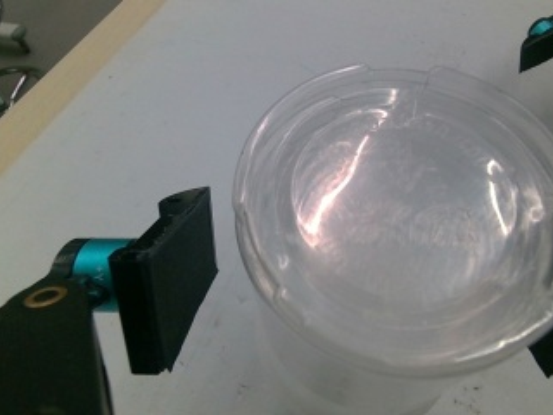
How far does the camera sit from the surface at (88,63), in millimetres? approximately 381 millimetres
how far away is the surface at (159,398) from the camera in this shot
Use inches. approximately 8.1 inches
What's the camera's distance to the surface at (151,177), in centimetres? approximately 29.0 centimetres
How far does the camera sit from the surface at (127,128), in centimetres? approximately 32.1 centimetres
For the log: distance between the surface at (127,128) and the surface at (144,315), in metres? approximately 0.275 metres
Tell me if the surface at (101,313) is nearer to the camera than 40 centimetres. yes
